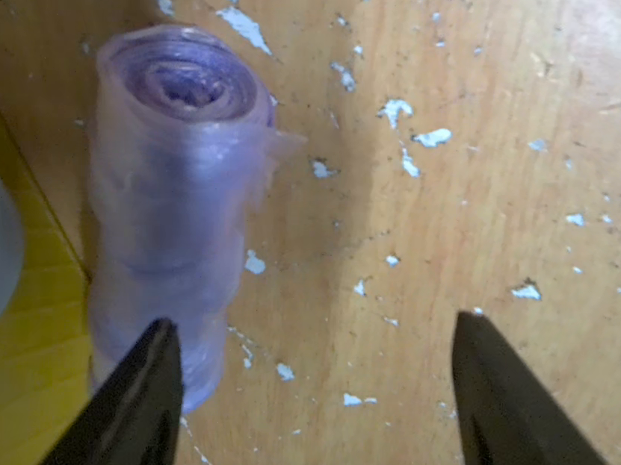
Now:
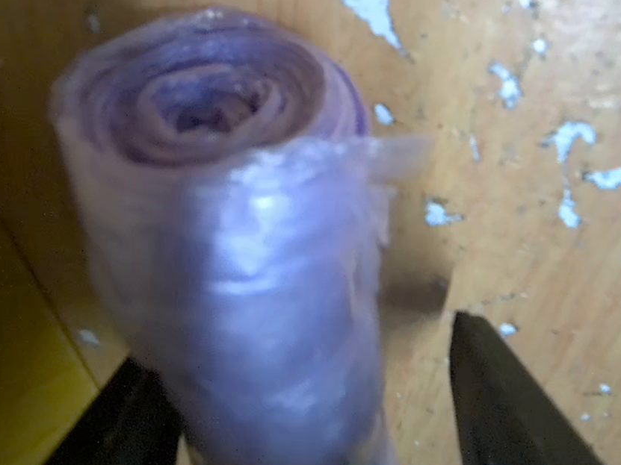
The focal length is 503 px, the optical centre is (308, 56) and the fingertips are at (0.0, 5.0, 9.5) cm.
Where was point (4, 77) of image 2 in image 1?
[33, 85]
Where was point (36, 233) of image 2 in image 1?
[59, 191]
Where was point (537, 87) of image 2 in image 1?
[364, 77]
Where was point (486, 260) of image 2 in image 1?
[363, 204]
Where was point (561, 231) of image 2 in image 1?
[409, 180]
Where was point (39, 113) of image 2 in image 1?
[57, 104]
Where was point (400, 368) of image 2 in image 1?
[322, 295]
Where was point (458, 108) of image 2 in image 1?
[317, 93]
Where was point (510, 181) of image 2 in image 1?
[364, 143]
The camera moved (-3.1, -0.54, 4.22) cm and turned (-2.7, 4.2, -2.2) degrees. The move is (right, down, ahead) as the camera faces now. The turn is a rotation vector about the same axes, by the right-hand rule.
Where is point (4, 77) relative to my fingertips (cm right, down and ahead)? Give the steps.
In image 1: (33, 85)
Lens distortion: small, but non-square pixels can throw off triangulation
Depth by eye ≈ 7.9 cm
Right of the camera = (x − centre x) × depth / focal length = (4 − 308) × 7.9 / 503 = -4.8 cm
Down from the camera = (y − centre y) × depth / focal length = (77 − 56) × 7.9 / 503 = 0.3 cm
Offset = (right, down, depth) − fingertips = (-4.8, 0.3, 7.9) − (0.0, 5.0, 9.5) = (-4.8, -4.7, -1.6) cm
Between the fingers? no
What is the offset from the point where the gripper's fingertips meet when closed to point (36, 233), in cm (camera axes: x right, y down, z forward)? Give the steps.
In image 1: (59, 191)
Lens distortion: small
Corrected for the turn = (59, 191) rotated by (2.7, -4.2, 2.2) degrees = (10, 160)
Disparity in y = 160 − 233 = -73 px
Pixels from centre = 160 − 56 = 104 px
Depth = (focal length × move down − pixels from centre × move ahead) / disparity = (503 × (-0.54) − 104 × 4.22) / (-73) = (-271.62 − 438.88) / (-73) = -710.5 / (-73) = 9.7 cm
Right of the camera ≈ -5.3 cm
Down from the camera ≈ 3.2 cm
Offset = (right, down, depth) − fingertips = (-5.3, 3.2, 9.7) − (0.0, 5.0, 9.5) = (-5.3, -1.8, 0.2) cm
Between the fingers? no
